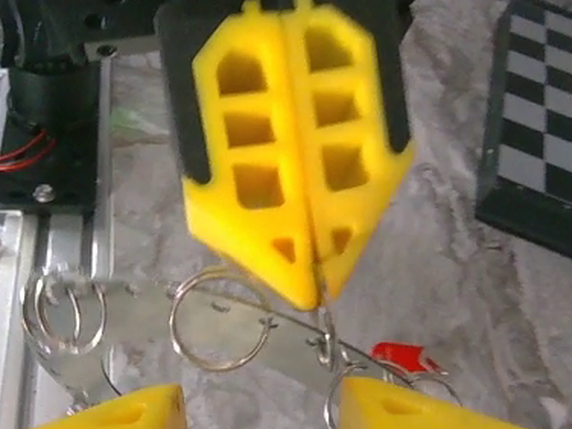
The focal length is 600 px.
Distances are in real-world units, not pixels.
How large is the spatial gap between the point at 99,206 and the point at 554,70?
47.5 cm

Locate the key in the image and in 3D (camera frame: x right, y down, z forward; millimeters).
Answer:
[399,355], at (75, 94, 406)

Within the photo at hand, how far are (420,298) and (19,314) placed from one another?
0.908 feet

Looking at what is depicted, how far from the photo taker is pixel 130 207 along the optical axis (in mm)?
432

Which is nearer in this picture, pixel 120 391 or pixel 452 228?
pixel 120 391

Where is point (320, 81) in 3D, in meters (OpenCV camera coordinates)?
(0.007, -0.028, 0.124)

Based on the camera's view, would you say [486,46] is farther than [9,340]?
Yes

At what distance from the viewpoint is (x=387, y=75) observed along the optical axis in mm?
127

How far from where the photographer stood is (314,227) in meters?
0.13

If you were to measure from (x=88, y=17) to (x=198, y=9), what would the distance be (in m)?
0.04

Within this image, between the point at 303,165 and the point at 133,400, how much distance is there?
60mm

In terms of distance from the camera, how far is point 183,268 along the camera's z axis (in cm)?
41.1

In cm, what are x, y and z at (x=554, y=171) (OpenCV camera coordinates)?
(22.7, -3.7, 51.1)

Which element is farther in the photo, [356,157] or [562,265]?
[562,265]

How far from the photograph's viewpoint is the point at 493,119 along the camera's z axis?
22.12 inches

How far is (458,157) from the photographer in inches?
21.88

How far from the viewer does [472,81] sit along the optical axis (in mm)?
640

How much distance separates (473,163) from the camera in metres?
0.56
